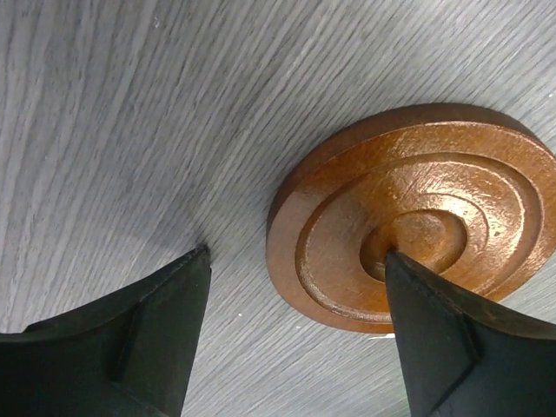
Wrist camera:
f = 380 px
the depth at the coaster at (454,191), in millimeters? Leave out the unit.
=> 120
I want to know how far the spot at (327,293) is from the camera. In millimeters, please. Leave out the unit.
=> 153
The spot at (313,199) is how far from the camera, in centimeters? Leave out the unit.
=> 12.1
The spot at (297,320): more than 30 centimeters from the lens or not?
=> No
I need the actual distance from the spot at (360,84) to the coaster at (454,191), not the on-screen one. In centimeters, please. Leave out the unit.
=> 4.8
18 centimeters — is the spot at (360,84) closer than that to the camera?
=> Yes
